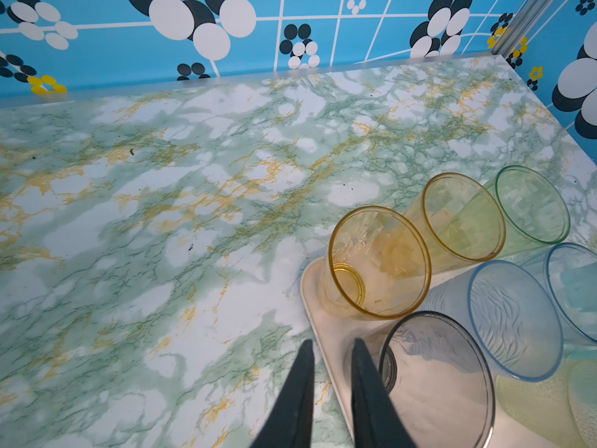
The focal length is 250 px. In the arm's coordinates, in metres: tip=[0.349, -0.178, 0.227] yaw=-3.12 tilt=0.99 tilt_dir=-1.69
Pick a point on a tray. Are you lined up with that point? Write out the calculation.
Tray: pixel (337, 330)
Spot straight below the gripper: (287, 357)
Gap right in the image ≈ 0.057 m
Gap up in the image ≈ 0.027 m
Image right, in the arm's axes = (cos(yaw), sin(yaw)) = (cos(-3.12), sin(-3.12)) = (-1.000, -0.022)
Image up, in the arm's axes = (-sin(yaw), cos(yaw)) = (0.022, -1.000)
Move = gap right · image right + gap up · image up = 0.057 · (-1.000, -0.022) + 0.027 · (0.022, -1.000) = (-0.056, -0.028) m
Target = tip + move = (0.349, -0.178) + (-0.056, -0.028) = (0.293, -0.206) m
Length of the move = √((-0.056)² + (-0.028)²) = 0.063 m
Lined up (within 0.02 m)? 0.063 ≥ 0.02, so no
